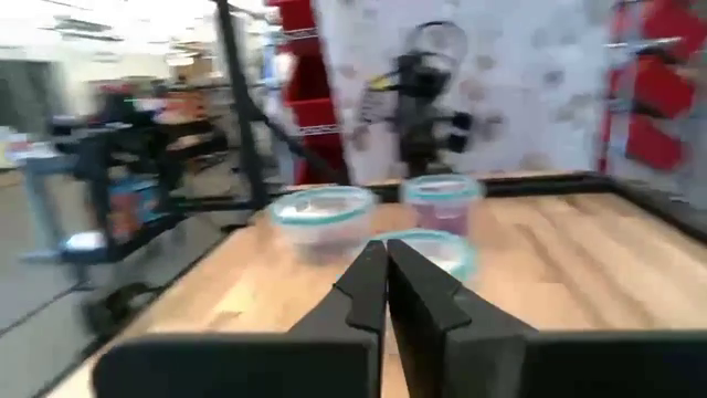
The depth offset of the surface at [541, 65] relative to the surface at [666, 259] is 0.700 metres.
The surface at [422, 29] lies at a distance from the surface at [280, 54] of about 0.616 metres.
From the lens, the surface at [557, 325] is about 0.346 metres away.
The picture puts the surface at [422, 29] at a depth of 1.141 metres.
As for the surface at [571, 44] and the surface at [154, 124], the farther away is the surface at [571, 44].
As far as I can tell, the surface at [280, 54] is 1.463 metres from the camera.
